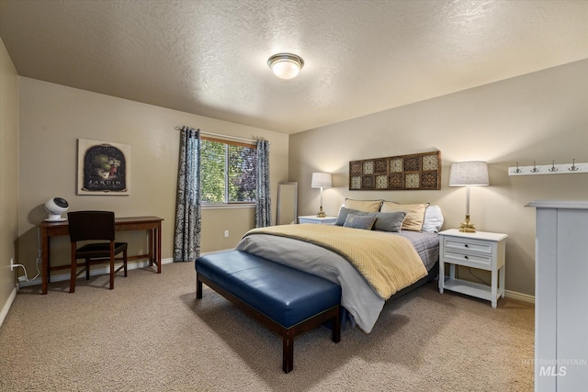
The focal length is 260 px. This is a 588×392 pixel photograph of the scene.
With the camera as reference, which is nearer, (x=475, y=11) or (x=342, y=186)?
(x=475, y=11)

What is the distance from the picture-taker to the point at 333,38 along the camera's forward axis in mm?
2186

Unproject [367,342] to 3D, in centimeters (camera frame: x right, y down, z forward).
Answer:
(56, 112, 197)

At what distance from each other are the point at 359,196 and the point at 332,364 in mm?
3082

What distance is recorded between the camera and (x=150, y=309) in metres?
2.49

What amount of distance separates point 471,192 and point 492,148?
0.56 metres

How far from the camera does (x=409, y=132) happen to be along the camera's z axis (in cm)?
379

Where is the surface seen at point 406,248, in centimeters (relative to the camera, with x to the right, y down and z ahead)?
(111, 52, 256)

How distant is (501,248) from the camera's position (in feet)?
8.94

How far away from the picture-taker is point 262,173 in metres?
5.14

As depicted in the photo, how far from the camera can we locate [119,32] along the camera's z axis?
84.7 inches

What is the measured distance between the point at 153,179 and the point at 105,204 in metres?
0.72

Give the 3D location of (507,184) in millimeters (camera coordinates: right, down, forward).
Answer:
(2420, -125, 2932)

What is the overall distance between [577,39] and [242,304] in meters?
3.53

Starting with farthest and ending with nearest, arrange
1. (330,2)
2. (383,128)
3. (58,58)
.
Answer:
1. (383,128)
2. (58,58)
3. (330,2)

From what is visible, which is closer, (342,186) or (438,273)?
(438,273)

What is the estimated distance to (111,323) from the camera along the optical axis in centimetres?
223

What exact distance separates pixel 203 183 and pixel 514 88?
14.8 feet

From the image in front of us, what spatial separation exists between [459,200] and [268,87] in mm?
2818

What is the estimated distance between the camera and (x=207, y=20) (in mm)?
1994

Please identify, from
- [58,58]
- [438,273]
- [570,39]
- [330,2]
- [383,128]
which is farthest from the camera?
[383,128]

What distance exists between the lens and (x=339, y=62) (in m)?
2.59

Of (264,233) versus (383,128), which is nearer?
(264,233)
